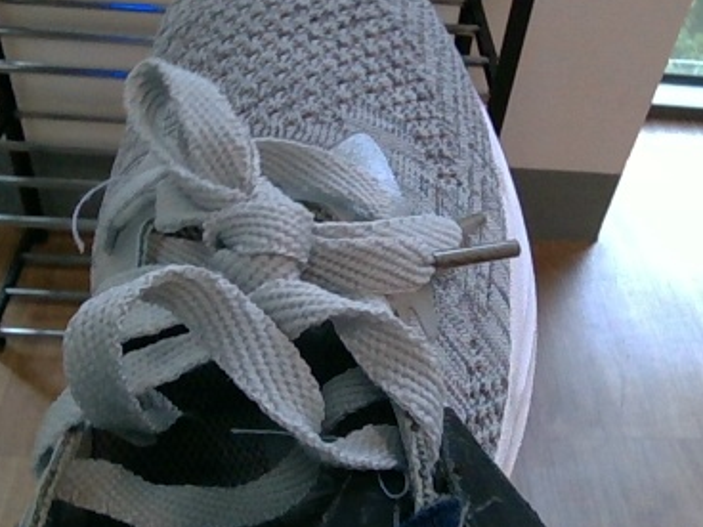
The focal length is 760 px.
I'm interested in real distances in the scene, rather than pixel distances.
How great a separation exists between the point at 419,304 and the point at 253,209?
0.03 meters

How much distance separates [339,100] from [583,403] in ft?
2.50

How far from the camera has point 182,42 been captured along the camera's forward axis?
0.15 metres

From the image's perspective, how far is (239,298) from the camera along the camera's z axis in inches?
3.30

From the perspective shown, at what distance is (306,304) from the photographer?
0.288ft

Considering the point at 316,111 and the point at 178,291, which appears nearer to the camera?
the point at 178,291

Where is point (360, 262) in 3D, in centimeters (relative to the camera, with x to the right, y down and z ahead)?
(0.1, 0.0, 9.6)

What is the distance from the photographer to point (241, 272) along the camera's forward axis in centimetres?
9.1

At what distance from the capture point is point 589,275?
3.234ft

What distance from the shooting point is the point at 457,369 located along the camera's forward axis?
11.4 cm

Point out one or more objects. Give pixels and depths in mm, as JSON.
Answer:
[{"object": "shoe", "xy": [316, 56], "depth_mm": 141}]

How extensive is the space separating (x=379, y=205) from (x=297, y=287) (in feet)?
0.08

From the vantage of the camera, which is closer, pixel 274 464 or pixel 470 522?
pixel 470 522

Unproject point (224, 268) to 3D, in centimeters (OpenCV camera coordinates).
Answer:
(-1.5, 0.1, 9.3)

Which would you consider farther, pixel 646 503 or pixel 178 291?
pixel 646 503

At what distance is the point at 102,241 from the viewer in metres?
0.12

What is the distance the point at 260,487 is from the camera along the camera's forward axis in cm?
9.8

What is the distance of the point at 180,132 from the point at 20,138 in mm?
798
